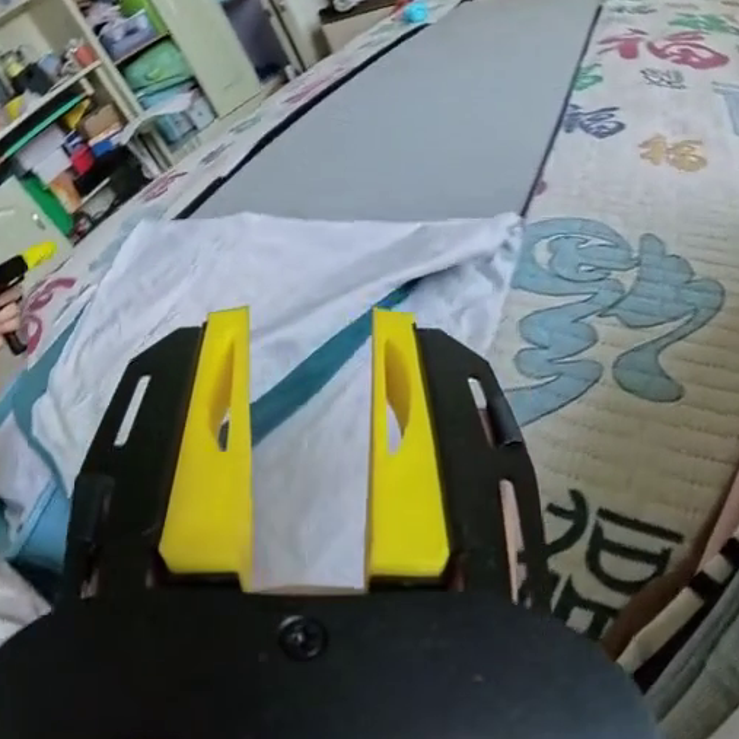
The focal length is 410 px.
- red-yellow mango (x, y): not in this picture
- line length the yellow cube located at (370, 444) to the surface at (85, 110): no yellow cube in view
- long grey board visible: yes
